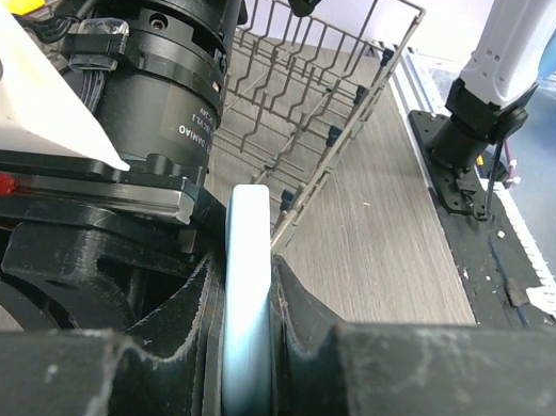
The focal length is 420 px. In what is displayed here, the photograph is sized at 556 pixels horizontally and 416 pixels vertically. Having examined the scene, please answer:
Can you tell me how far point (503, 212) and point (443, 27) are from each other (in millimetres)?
401

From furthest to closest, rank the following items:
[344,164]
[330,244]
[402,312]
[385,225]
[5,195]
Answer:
[344,164], [385,225], [330,244], [402,312], [5,195]

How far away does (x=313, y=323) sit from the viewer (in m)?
0.085

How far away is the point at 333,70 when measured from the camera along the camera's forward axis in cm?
69.8

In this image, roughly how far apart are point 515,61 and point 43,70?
47.2 centimetres

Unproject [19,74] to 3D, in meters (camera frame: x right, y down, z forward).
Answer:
(-0.047, -0.024, 0.073)

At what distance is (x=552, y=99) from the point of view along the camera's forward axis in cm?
82.3

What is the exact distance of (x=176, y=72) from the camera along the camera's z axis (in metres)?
0.131

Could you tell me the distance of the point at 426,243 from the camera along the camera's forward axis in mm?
504

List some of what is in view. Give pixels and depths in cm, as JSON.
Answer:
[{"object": "phone", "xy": [249, 224], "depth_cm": 11.7}]

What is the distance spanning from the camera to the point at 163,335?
0.247ft

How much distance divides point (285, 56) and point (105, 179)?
633 millimetres

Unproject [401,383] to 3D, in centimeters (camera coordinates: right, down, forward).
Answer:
(0.9, 1.3, 3.2)

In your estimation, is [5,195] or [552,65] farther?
[552,65]

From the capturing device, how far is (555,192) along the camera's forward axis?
63.4 centimetres

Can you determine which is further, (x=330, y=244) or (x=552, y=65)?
(x=552, y=65)

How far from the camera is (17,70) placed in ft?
0.238

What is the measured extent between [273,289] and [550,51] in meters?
0.831
